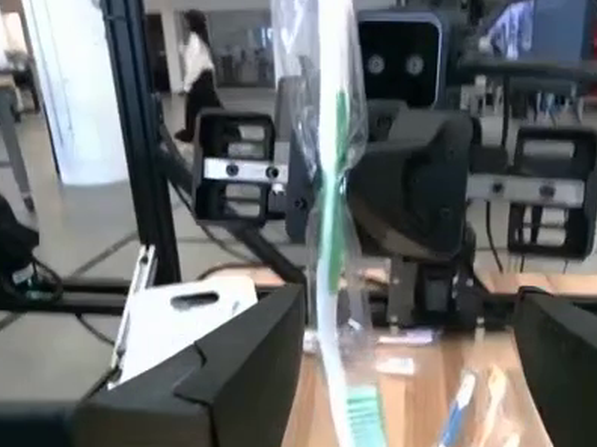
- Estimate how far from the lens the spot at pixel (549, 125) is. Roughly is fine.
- 0.20 meters from the camera.
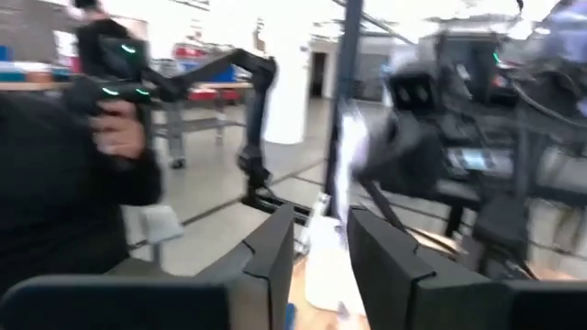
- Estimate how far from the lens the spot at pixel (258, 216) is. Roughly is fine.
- 2.56 meters from the camera.
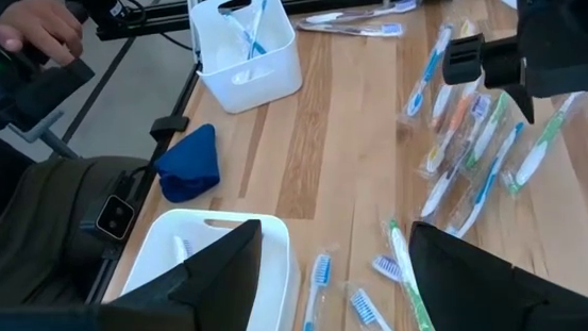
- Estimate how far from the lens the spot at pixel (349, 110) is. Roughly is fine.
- 0.46 meters from the camera.
